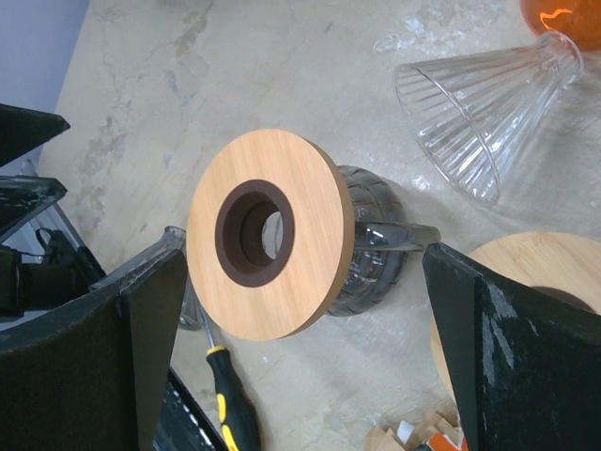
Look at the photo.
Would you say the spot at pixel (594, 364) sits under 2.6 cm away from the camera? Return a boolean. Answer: false
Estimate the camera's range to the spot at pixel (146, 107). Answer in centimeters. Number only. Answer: 50.2
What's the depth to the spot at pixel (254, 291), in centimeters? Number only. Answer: 22.6
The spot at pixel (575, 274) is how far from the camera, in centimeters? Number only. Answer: 20.6
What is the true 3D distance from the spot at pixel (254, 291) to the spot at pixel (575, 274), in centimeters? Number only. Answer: 16.7
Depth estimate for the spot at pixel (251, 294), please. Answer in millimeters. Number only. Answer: 228
